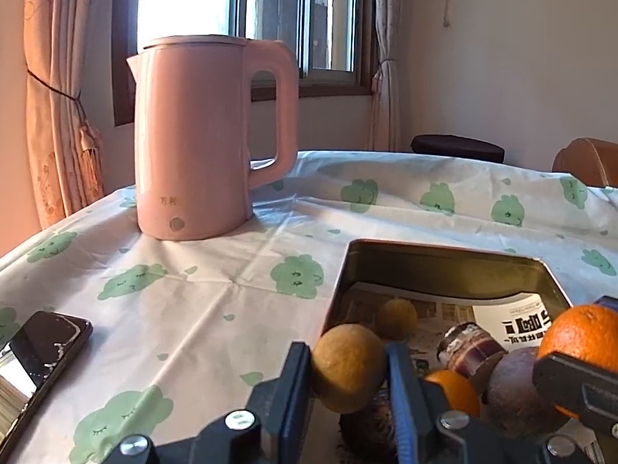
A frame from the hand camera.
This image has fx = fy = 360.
If the pink kettle drifted to the right in the image and the phone didn't move, would the two get closer horizontally?
Answer:
no
With +z pointing forward from the camera, does the pink kettle have the lesser z coordinate compared with the phone?
Answer:
no
Is it false that the pink kettle sits left of the photo's centre?
Answer:
no
Which direction, right or left, must x grow across the image so that the phone gets a larger x than the brown-green fruit seen at <350, 357>?
Answer:
left
Would an on-camera flash light the phone more strongly than the pink kettle?
Answer:
yes
If objects were handed over in order from the top of the image to the bottom, which of the phone or the pink kettle would be handed over last?
Answer:
the phone
